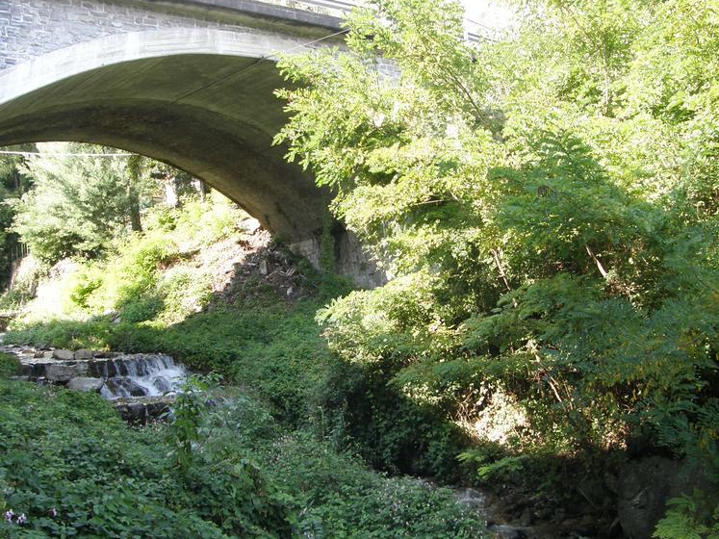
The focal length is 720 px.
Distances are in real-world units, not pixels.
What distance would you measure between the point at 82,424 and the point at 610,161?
5511 mm

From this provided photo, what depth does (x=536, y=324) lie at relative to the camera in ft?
23.1

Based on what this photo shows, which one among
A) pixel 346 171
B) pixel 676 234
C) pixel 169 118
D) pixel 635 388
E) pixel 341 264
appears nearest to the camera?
pixel 676 234

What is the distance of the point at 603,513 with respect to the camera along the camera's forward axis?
7.40m

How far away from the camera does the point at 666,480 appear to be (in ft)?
21.8

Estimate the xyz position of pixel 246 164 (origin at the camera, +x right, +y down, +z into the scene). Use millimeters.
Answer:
(-2721, -2548, 17351)

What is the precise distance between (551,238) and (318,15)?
7986 millimetres

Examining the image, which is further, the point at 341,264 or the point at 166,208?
the point at 166,208

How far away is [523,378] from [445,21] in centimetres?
442

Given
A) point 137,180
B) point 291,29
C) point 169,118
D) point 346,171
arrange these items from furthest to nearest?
point 137,180, point 169,118, point 291,29, point 346,171

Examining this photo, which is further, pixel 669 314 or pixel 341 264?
pixel 341 264

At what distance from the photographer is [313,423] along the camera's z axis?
10.0m

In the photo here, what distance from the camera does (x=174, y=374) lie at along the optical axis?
13752 mm

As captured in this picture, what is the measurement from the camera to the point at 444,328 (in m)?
9.11

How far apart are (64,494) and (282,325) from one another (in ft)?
39.2

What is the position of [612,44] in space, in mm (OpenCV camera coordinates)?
(3137, -2785, 8887)

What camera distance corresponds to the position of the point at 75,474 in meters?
4.18

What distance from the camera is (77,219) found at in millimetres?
23322

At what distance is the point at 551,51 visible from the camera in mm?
9679

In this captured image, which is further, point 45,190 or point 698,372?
point 45,190

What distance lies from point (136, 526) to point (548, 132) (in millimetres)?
4406

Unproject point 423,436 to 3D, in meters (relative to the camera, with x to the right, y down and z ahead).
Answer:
(0.83, 2.18, 9.35)

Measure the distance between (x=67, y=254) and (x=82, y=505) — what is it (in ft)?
74.4
